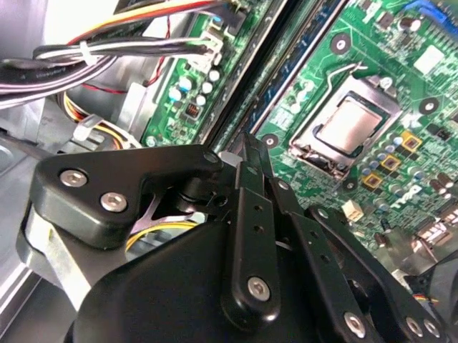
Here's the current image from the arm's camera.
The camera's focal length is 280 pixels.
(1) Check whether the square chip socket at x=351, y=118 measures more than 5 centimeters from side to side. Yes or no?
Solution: Yes
